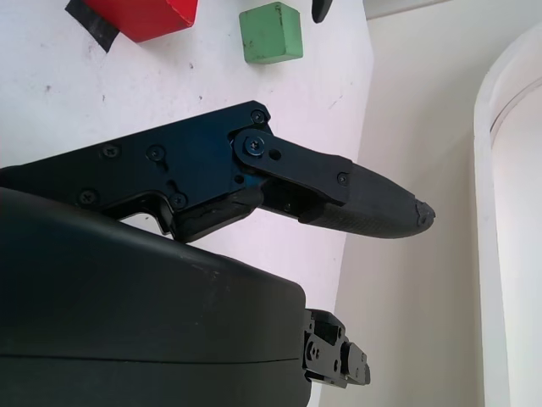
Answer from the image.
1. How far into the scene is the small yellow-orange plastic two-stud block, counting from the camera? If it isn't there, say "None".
None
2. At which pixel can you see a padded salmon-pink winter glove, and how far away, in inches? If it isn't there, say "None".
None
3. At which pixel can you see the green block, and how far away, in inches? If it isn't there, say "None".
(271, 33), 13.0 in
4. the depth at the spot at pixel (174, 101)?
Roughly 10.3 in.
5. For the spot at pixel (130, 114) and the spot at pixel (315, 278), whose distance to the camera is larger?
The spot at pixel (315, 278), I'd say.
